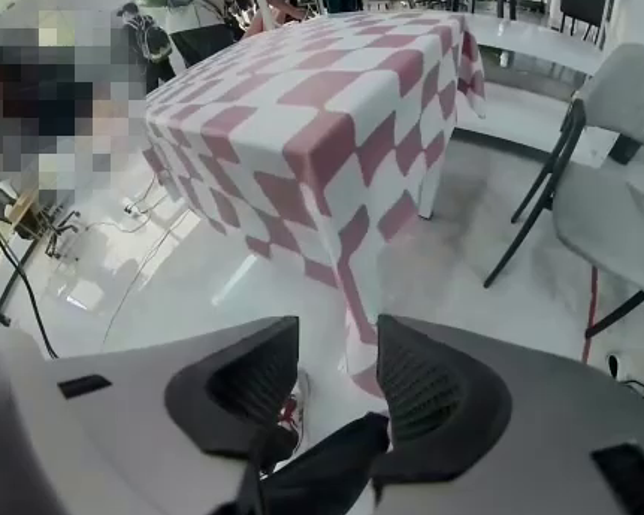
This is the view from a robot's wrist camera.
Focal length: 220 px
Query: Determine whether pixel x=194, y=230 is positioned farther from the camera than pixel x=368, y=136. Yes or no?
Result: Yes
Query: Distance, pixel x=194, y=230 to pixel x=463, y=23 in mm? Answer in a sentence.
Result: The Euclidean distance from pixel x=194, y=230 to pixel x=463, y=23 measures 1529 mm.
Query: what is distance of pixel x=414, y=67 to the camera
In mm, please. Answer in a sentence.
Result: The distance from the camera to pixel x=414, y=67 comes out to 188 mm.
